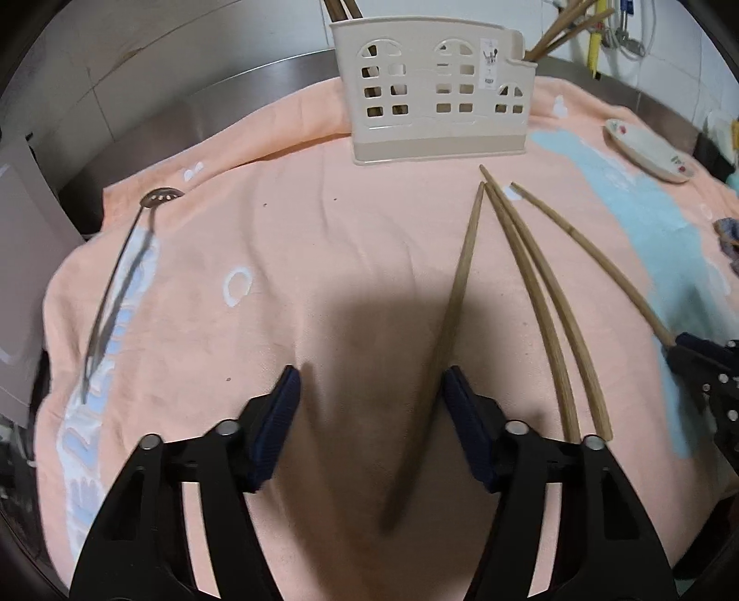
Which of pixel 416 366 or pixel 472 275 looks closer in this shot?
pixel 416 366

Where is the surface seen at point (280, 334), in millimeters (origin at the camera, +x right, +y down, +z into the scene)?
(-49, 19, 146)

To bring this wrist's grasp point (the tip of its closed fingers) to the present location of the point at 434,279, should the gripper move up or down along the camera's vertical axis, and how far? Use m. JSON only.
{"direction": "up", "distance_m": 0.046}

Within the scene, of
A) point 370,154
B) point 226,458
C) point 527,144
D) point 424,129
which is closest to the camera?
point 226,458

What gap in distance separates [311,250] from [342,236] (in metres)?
0.023

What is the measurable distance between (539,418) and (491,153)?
0.253 m

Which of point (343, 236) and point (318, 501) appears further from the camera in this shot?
point (343, 236)

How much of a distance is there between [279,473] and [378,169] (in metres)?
0.242

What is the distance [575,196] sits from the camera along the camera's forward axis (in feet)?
0.657

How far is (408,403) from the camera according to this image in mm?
119

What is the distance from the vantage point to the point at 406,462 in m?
0.104

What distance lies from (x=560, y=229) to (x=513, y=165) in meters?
0.099

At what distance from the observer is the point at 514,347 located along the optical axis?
5.03 inches

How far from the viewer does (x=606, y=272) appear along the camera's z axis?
0.482 ft

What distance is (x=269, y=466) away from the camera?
0.072 meters

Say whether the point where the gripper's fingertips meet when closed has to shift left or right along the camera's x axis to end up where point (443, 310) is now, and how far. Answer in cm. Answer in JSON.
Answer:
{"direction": "right", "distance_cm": 3.7}

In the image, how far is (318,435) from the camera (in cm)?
11.3

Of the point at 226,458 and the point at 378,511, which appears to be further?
the point at 378,511

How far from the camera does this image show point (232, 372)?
13.5 cm

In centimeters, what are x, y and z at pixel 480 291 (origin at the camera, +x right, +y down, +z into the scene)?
(6.0, -0.4, 15.0)

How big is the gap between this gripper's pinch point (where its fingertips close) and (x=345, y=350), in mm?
17

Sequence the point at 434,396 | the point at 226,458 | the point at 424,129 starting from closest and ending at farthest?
the point at 226,458, the point at 434,396, the point at 424,129

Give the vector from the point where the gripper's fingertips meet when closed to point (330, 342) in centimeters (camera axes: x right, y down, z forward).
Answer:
(-2.0, -1.3, 1.0)

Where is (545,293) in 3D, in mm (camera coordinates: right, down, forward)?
(101, -3, 145)

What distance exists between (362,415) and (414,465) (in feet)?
0.105

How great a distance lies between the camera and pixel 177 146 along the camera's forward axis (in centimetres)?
26.6

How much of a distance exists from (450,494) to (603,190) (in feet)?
1.004
